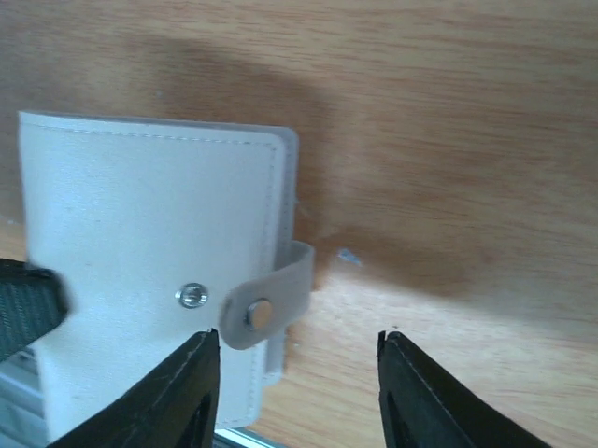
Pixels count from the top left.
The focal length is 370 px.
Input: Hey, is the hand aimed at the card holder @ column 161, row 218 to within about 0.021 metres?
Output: No
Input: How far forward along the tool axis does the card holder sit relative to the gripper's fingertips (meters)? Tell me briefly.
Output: The card holder is 0.024 metres ahead.
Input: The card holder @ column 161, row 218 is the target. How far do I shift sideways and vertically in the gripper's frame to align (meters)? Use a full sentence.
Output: It's 0.040 metres to the left and 0.027 metres up in the gripper's frame.
